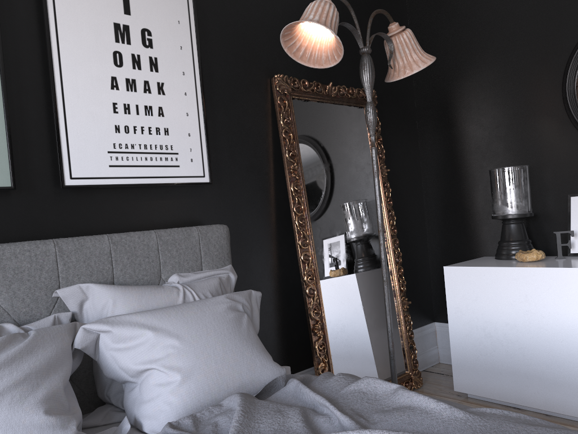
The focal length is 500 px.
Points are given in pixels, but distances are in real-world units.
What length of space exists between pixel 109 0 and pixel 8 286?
55.5 inches

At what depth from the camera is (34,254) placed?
2029 millimetres

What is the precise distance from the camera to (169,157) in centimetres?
257

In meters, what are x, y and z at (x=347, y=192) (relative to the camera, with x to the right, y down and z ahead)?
(0.40, -0.24, 3.41)

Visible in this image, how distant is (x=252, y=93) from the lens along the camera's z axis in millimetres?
3018

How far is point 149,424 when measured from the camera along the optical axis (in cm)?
169

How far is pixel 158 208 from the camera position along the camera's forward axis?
8.45ft

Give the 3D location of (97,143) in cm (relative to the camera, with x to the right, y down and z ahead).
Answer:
(-89, -39, 233)

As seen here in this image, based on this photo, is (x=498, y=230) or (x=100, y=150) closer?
(x=100, y=150)

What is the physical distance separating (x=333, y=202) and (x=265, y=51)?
3.43 ft

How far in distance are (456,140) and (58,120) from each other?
2884 mm

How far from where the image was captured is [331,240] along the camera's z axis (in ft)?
10.6

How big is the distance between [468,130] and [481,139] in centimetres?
14

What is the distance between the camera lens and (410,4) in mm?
4120

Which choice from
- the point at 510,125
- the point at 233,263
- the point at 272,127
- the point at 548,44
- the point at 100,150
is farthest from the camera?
the point at 510,125

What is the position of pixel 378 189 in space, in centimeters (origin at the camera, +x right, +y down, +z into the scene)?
(48, -20, 270)

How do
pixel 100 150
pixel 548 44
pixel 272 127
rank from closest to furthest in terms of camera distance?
1. pixel 100 150
2. pixel 272 127
3. pixel 548 44

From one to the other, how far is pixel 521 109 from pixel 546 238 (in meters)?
0.92

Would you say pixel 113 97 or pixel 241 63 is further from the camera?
pixel 241 63

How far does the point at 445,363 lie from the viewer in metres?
4.09

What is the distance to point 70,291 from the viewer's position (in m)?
2.03

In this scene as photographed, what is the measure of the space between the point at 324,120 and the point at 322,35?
2.81 feet

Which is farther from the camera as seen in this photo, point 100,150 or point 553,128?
point 553,128
